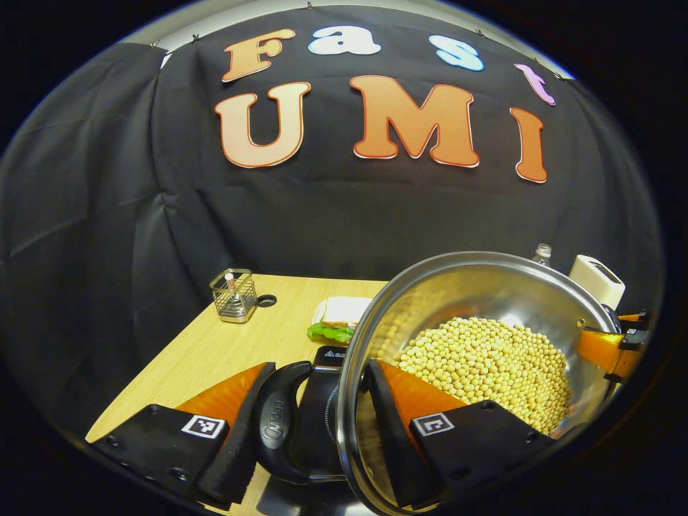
Looking through the camera, point (257, 241) is about 74 cm away.
A straight line from point (423, 297) to point (129, 340) would be 79 cm long.
Point (457, 345) appears at a camera distance of 18 cm.
The distance from the camera to point (282, 262) comes out to 76 cm.
From where the picture was taken, point (423, 297) is about 19 cm away.
The z-distance from the camera to point (195, 375) is 28 cm.
The photo places point (239, 132) at a depth of 55 cm.
